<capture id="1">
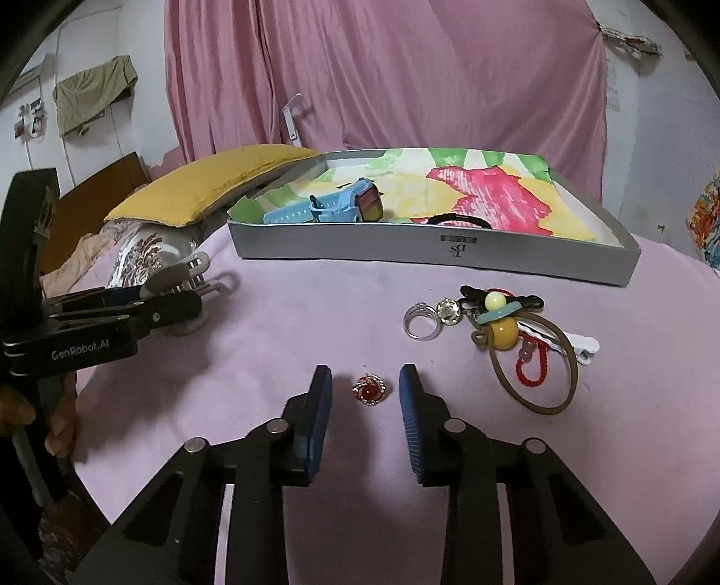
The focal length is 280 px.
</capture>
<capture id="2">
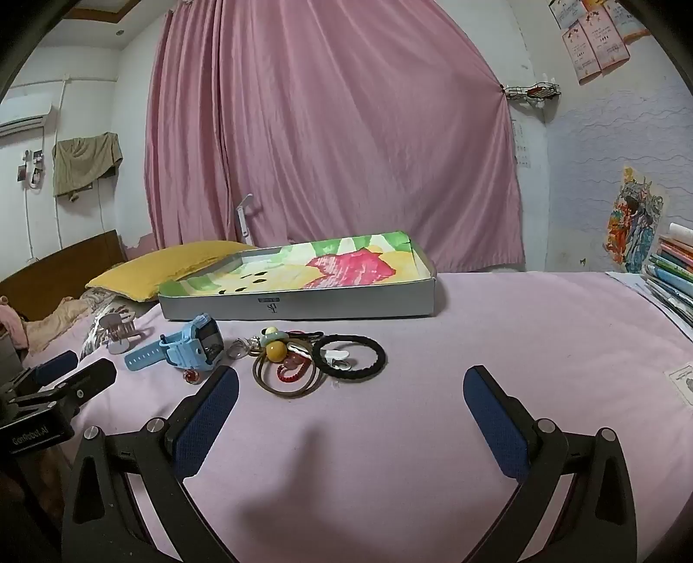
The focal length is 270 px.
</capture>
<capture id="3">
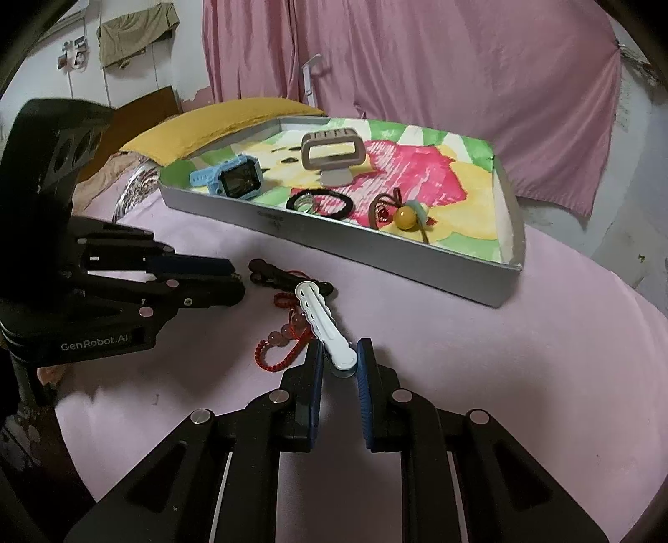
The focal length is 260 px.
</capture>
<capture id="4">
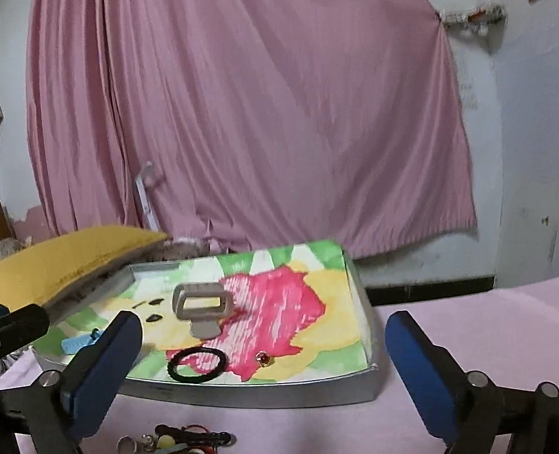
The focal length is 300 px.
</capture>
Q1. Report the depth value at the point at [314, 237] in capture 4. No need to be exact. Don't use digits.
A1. One hundred thirty-nine centimetres.

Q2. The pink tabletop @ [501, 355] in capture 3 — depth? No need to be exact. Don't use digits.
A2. Thirteen centimetres.

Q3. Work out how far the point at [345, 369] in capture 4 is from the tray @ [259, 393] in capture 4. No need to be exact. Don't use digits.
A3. Eight centimetres.

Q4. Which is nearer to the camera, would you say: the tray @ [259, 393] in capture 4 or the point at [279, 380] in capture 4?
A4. The tray @ [259, 393] in capture 4.

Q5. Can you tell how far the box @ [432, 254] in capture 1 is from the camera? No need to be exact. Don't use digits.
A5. Eighteen centimetres.

